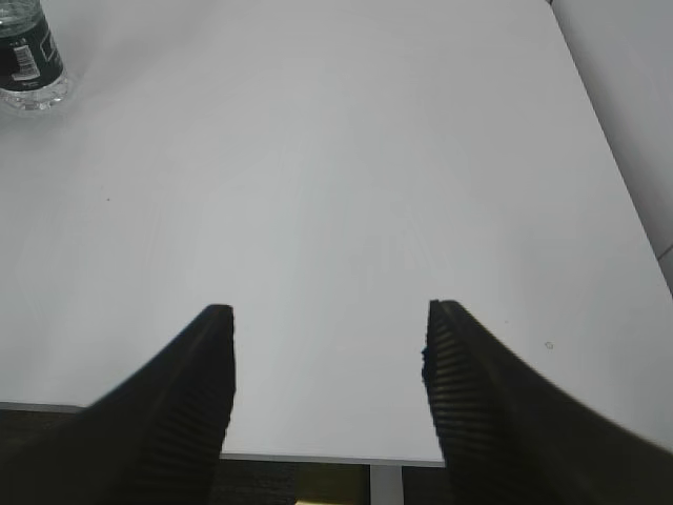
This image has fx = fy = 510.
Tell me the distance between the camera and the bottle at 29,59.
15.6 inches, roughly.
Tell me the distance between the camera and the surface at 574,335.
15.7 inches, roughly.
Tell me the distance between the camera and the surface at 33,262.
14.7 inches, roughly.
Tell me the distance between the camera and the surface at 583,302.
16.4 inches, roughly.
Tell me the distance between the camera and the surface at 147,194.
16.6 inches, roughly.
Tell me the distance between the camera and the surface at 643,278.
17.2 inches, roughly.
Is the surface at 203,88 set back farther from the camera than the surface at 314,284?
yep
